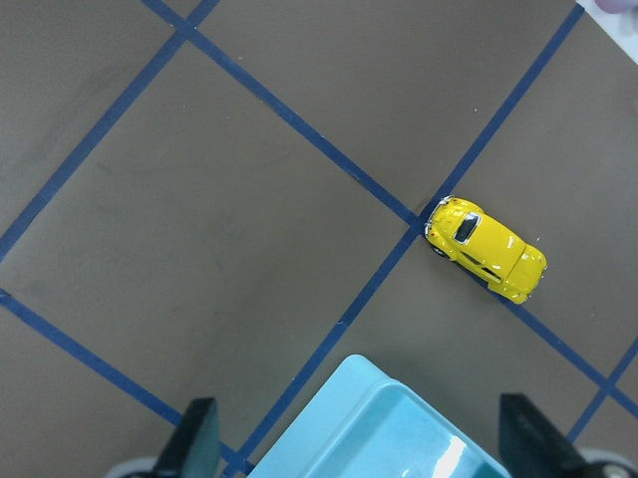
Do we move right or left to line up with the car?
Right

At what distance from the camera does the car appear? (in inches) Round it.
14 inches

